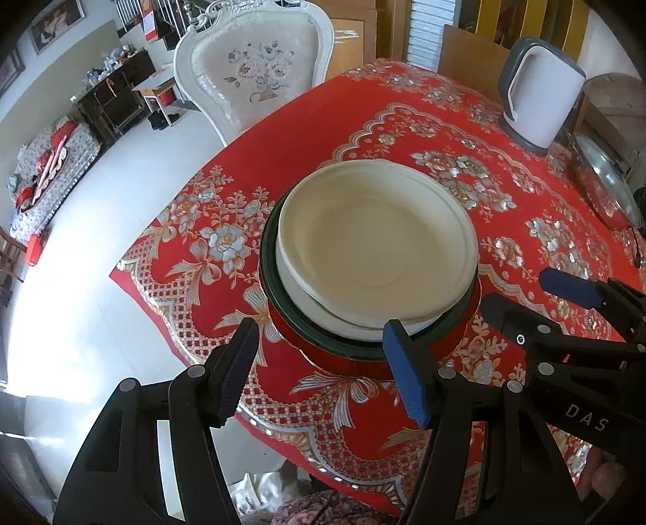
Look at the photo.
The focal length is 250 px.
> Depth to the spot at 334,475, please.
~17.0 centimetres.
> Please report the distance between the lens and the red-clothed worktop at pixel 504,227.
~26.5 centimetres.
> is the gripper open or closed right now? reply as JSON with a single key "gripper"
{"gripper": "open"}
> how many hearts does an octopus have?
An octopus has three hearts.
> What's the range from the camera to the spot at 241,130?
~69.4 centimetres.
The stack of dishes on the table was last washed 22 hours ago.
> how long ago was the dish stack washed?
22 hours ago
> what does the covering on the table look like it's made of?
It looks like woven or printed fabric.
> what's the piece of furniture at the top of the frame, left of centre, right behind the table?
a white upholstered chair
